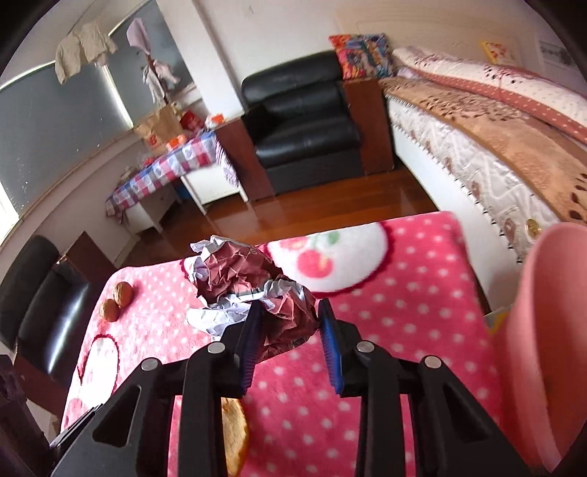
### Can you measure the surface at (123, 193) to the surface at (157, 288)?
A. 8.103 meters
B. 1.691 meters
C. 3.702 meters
B

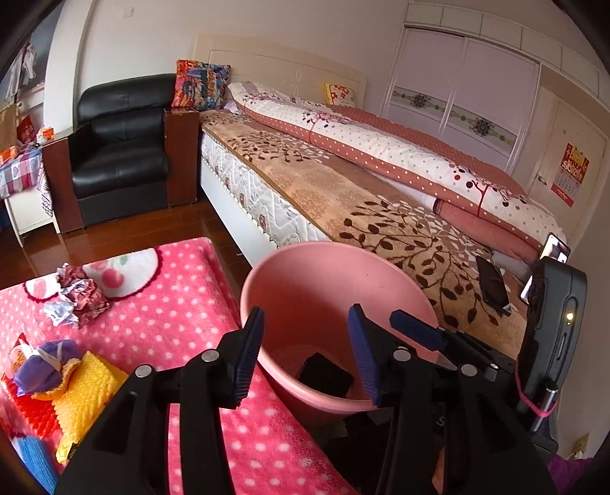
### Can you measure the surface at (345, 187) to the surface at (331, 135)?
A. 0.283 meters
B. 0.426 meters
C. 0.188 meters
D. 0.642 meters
A

